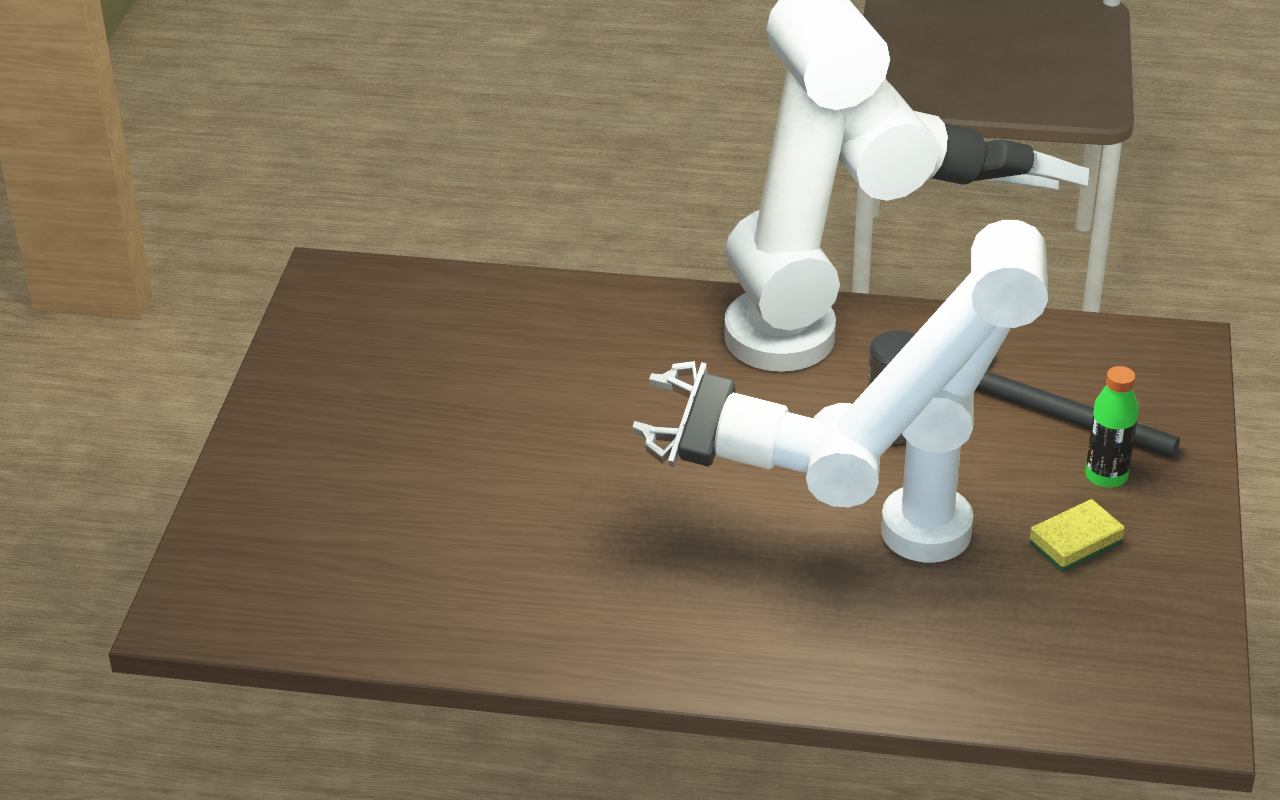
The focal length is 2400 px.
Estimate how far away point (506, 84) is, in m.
4.707
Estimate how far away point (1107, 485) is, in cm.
268.4
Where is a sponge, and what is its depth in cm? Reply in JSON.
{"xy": [1076, 535], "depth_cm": 258.8}
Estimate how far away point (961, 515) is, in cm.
260.1
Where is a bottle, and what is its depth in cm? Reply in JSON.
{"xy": [1113, 430], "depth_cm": 263.4}
